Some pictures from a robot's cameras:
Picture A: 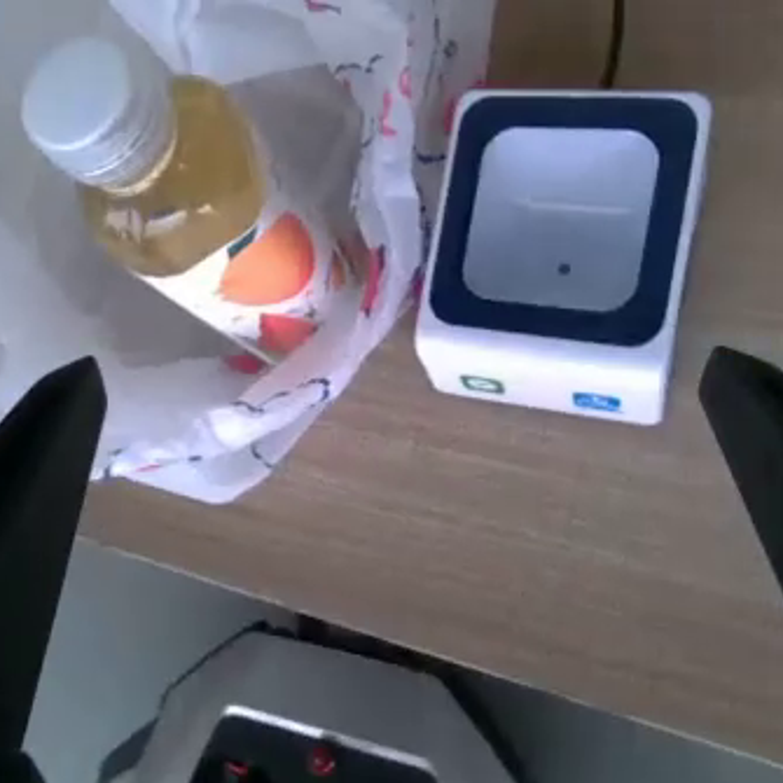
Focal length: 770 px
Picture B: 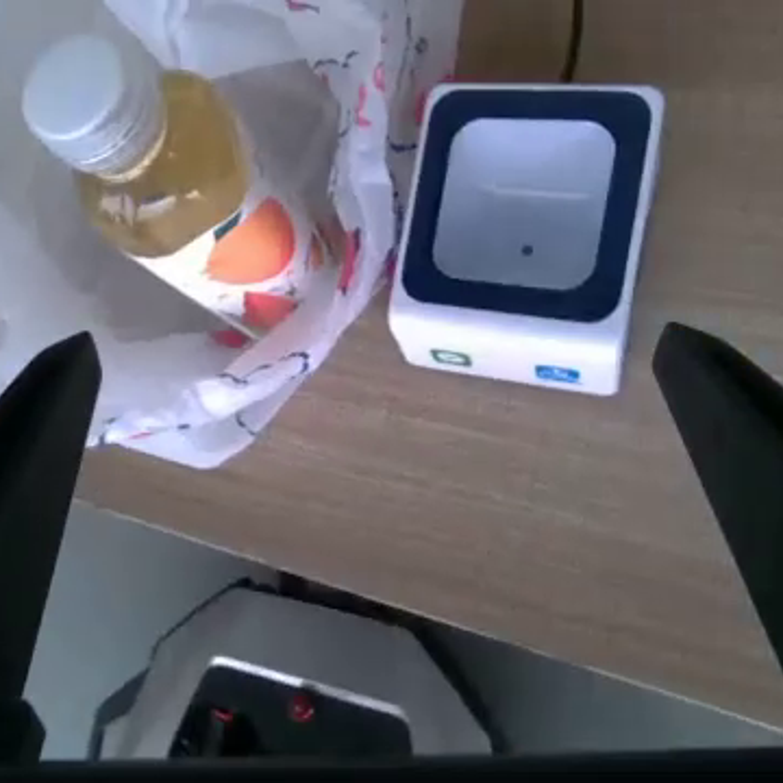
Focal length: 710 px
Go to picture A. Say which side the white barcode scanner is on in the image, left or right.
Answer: right
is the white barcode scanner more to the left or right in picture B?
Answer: right
